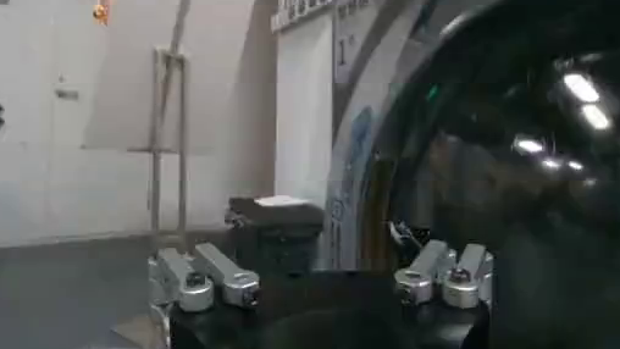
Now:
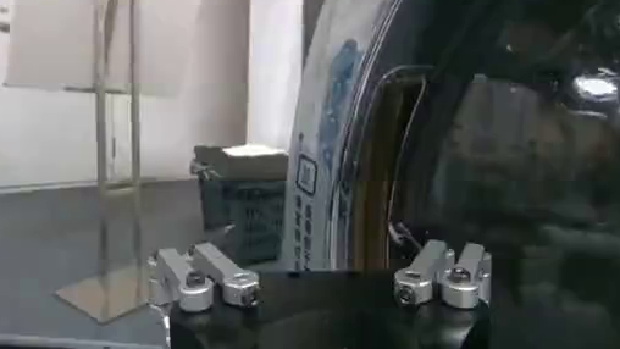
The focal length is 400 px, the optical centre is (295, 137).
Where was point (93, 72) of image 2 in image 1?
[150, 136]
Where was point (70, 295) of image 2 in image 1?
[123, 331]
